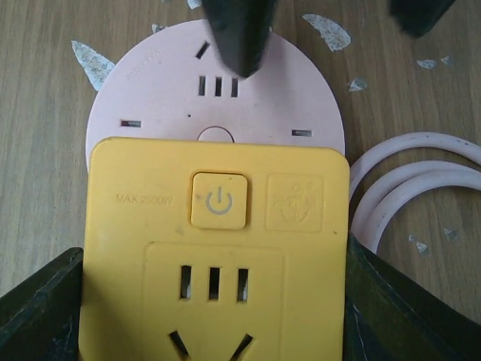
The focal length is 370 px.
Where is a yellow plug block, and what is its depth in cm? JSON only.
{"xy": [239, 283], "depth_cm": 8.3}
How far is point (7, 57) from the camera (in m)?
0.19
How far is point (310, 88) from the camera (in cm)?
14.8
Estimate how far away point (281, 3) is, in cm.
19.6
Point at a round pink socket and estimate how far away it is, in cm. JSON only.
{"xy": [171, 88], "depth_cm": 14.5}
